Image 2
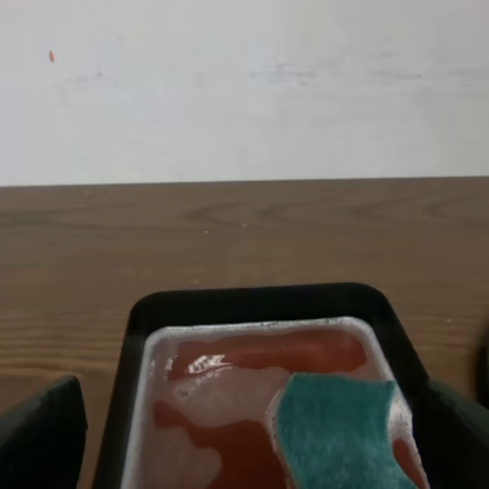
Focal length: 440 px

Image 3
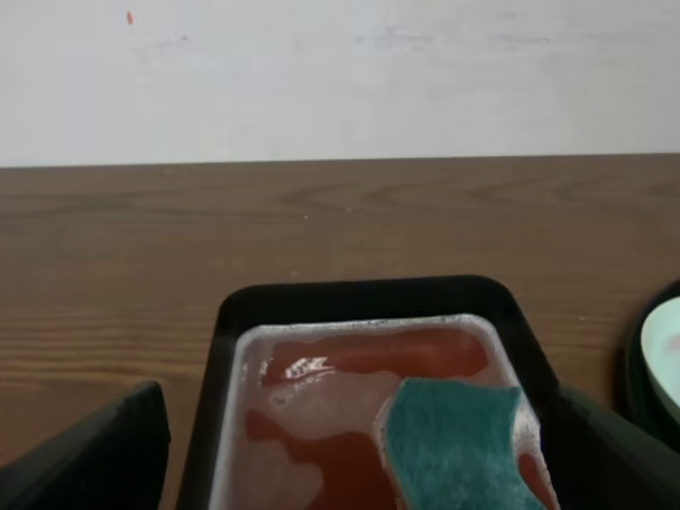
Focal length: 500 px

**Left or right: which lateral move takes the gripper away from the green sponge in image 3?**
left

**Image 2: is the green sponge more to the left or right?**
right

